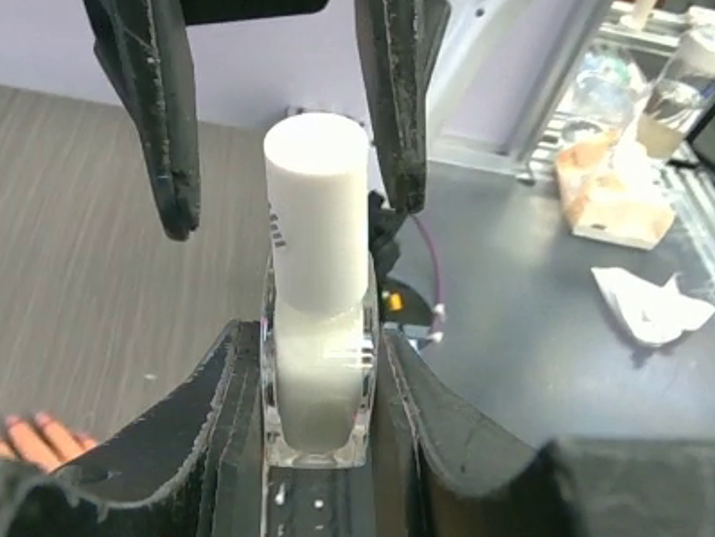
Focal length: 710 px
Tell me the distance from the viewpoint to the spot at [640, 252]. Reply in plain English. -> It's about 32.5 inches away.
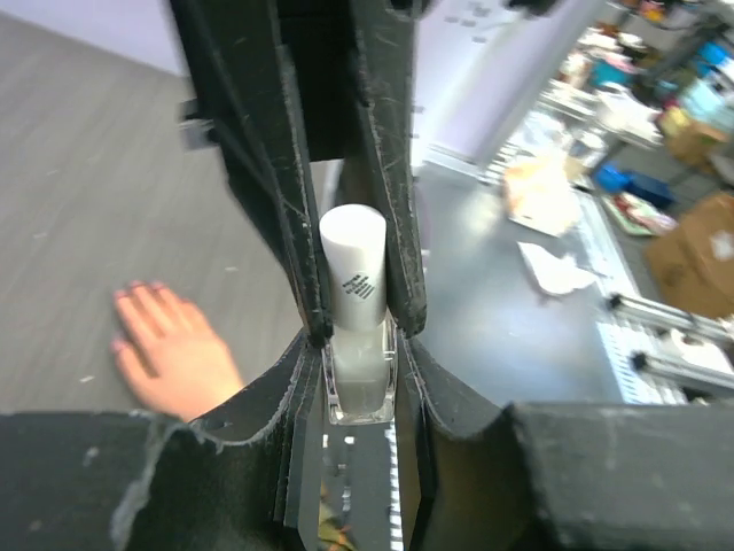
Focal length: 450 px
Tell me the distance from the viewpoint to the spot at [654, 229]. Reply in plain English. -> It's about 112.0 inches away.
